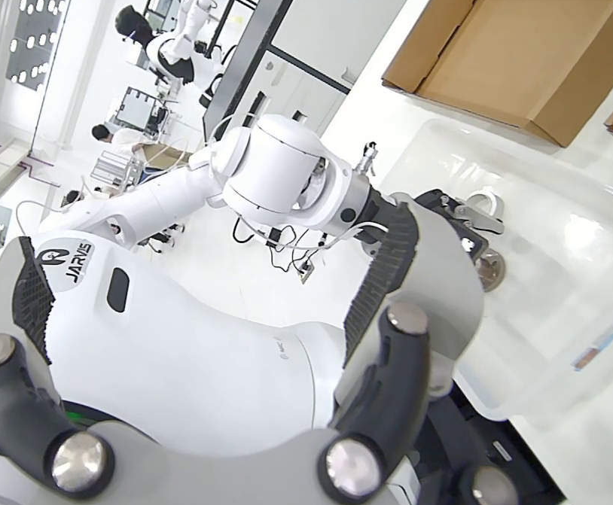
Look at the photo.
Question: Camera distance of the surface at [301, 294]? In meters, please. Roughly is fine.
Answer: 2.03

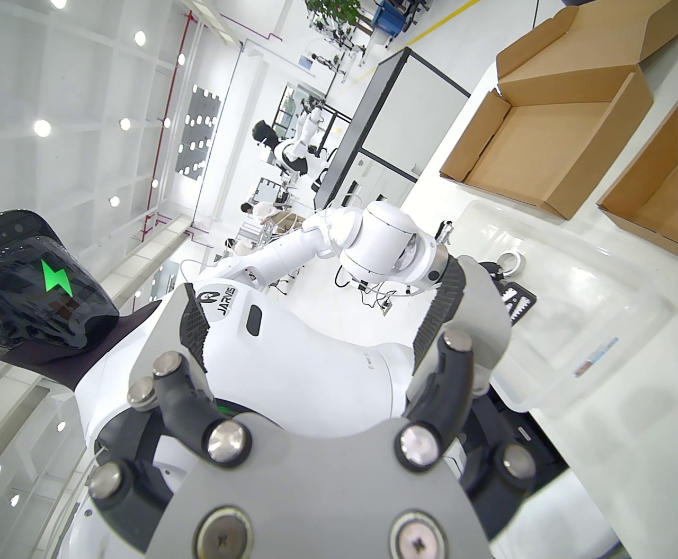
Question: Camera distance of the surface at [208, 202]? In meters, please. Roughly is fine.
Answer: 6.09

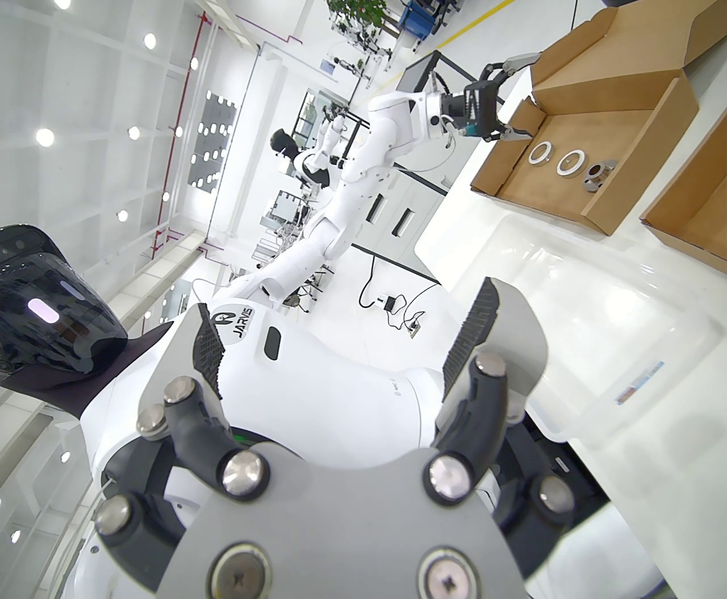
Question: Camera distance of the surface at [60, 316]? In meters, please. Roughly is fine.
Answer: 0.34

